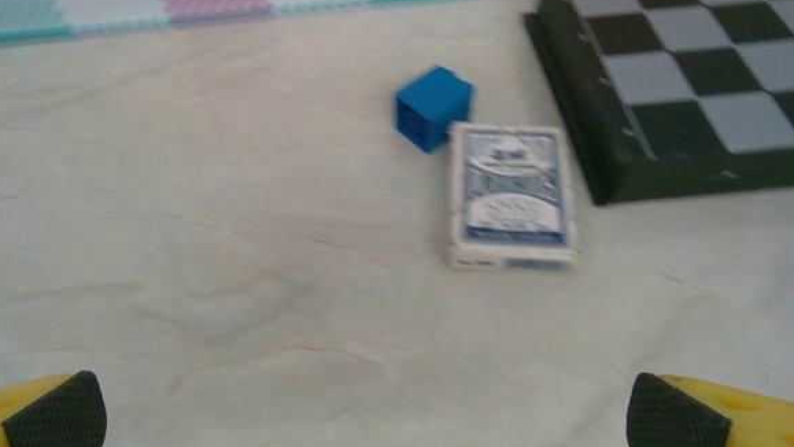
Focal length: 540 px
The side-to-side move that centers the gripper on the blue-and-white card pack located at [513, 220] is 3in right.
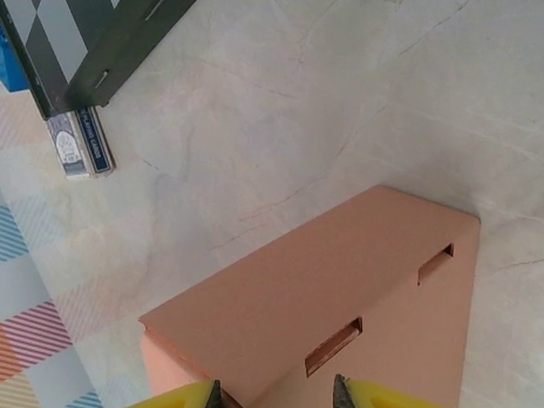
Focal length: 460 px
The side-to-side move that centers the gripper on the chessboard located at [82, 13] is 3in left.
